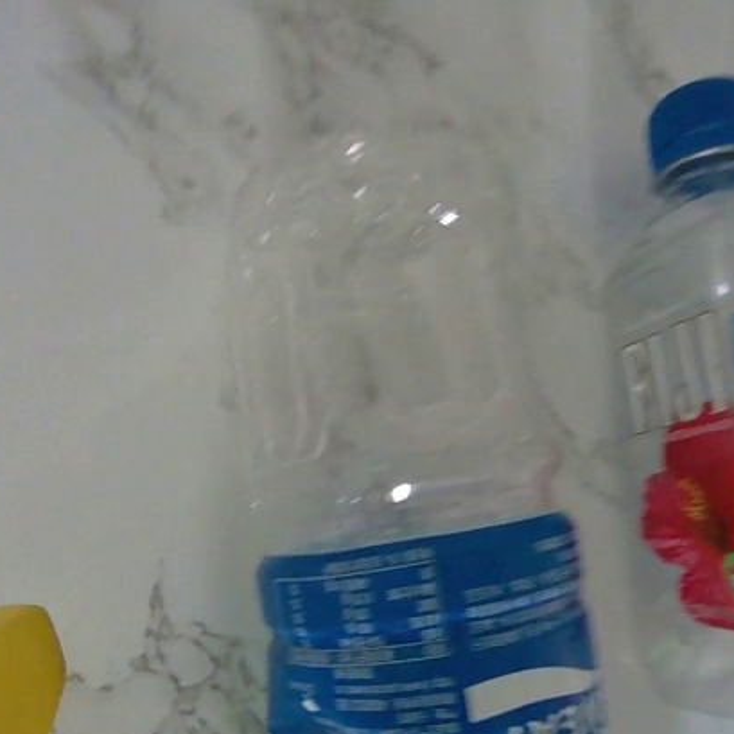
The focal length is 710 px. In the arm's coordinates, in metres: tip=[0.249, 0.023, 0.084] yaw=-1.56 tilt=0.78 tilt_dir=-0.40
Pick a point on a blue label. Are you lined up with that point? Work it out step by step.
Blue label: pixel (436, 707)
Where the gripper would land if it went straight down: (373, 633)
Offset right in the image ≈ 0.009 m
Offset up in the image ≈ -0.011 m
Image right, in the arm's axes = (cos(yaw), sin(yaw)) = (cos(-1.56), sin(-1.56)) = (0.011, -1.000)
Image up, in the arm's axes = (-sin(yaw), cos(yaw)) = (1.000, 0.011)
Move = offset right × image right + offset up × image up = 0.009 × (0.011, -1.000) + (-0.011) × (1.000, 0.011) = (-0.011, -0.009) m
Target = tip + move = (0.249, 0.023) + (-0.011, -0.009) = (0.238, 0.014) m
Length of the move = √((-0.011)² + (-0.009)²) = 0.014 m
Lined up (within 0.02 m)? 0.014 < 0.02, so yes
